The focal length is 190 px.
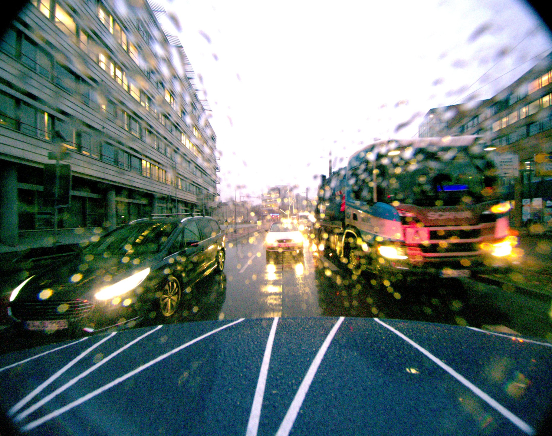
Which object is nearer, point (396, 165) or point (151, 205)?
point (396, 165)

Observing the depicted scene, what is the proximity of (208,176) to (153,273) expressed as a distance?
39.9 m

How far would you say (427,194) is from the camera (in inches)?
158

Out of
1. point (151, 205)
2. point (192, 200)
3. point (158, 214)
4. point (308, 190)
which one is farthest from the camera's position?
point (308, 190)

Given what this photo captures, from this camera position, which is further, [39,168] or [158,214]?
[158,214]

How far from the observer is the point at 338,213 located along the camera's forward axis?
7.05 m

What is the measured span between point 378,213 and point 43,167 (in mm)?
13649

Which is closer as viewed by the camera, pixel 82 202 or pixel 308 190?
pixel 82 202

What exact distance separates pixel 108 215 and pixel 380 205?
18.5 m

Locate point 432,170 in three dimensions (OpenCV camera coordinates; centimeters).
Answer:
(401, -128, 500)

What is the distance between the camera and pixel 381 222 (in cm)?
354

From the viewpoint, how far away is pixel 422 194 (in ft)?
14.3

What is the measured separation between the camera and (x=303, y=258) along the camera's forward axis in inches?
324

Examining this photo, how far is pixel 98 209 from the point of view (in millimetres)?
14855

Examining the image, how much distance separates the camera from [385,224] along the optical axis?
3.47 metres

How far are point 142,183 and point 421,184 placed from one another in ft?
68.1

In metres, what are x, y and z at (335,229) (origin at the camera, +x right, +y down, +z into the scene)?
(1.83, 0.29, 6.05)

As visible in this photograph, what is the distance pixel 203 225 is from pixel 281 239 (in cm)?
428

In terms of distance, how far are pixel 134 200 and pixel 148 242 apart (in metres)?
17.3

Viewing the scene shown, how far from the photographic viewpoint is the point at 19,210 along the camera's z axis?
983 centimetres

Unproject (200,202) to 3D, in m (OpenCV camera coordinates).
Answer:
(-10.55, -2.48, 26.55)

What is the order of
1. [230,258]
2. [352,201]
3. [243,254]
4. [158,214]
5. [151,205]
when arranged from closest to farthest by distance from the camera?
1. [352,201]
2. [230,258]
3. [243,254]
4. [151,205]
5. [158,214]

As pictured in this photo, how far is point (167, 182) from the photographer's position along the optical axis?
22482 mm
